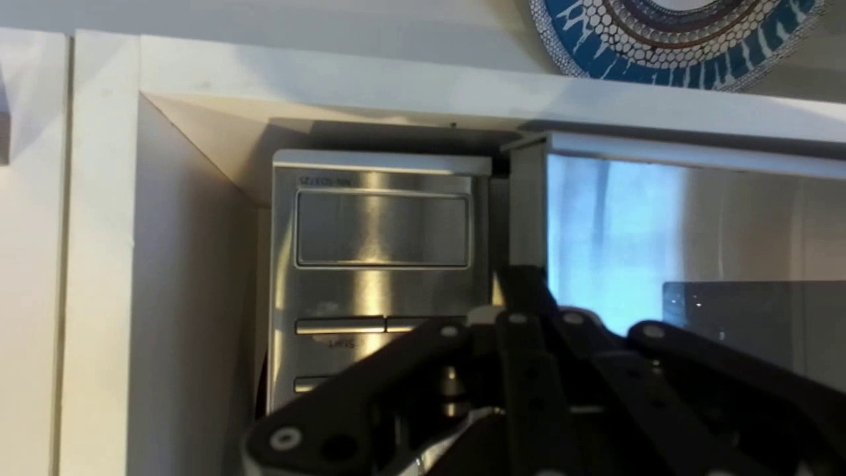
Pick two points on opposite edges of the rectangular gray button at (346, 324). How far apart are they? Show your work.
Real span ≈ 3.3 cm
Edge pixels: (295, 326), (384, 324)
Apparent span = sqrt((384 - 295)^2 + (326 - 324)^2) = 89 px
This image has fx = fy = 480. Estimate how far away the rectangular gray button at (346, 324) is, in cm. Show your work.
Depth = focal length * real span / apparent span = 480 * 3.3 / 89 = 17.8 cm
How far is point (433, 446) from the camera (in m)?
0.115
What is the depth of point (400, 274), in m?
0.187
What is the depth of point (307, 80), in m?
0.174
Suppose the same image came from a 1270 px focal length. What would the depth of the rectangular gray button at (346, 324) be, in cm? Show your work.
Depth = focal length * real span / apparent span = 1270 * 3.3 / 89 = 47.1 cm
